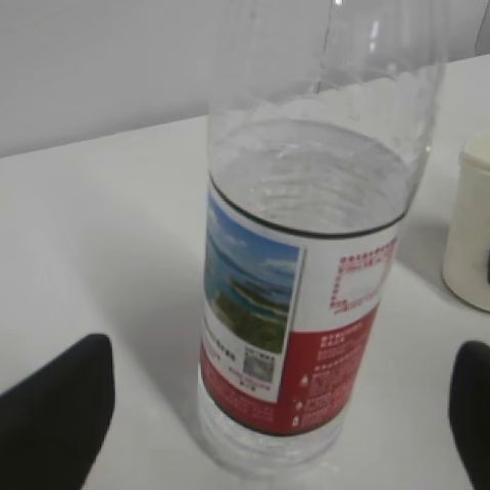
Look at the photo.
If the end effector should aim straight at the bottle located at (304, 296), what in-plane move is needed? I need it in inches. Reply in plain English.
Roughly 0.2in to the right and 0.3in up.
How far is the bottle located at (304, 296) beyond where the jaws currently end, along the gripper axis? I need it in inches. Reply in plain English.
The bottle located at (304, 296) is 0.7in ahead.
